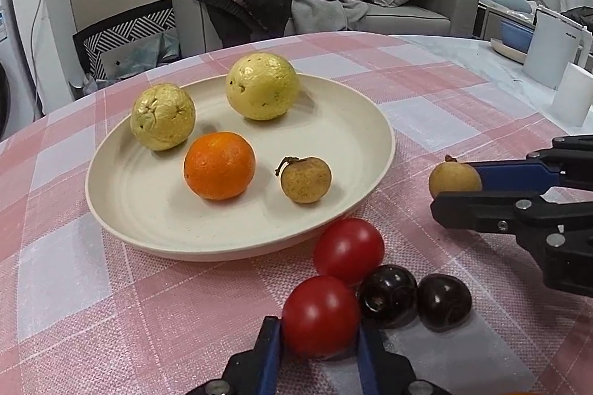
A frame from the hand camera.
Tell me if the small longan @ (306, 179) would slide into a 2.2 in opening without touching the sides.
yes
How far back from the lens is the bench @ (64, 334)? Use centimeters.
It's roughly 13.3 cm from the lens.
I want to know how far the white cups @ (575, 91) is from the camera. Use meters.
Roughly 0.500 m from the viewpoint.
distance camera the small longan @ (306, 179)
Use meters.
Its depth is about 0.178 m.
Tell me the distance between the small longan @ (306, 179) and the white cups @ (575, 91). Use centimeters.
Approximately 74.2 cm.
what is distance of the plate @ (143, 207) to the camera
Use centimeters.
About 19.0 cm from the camera.
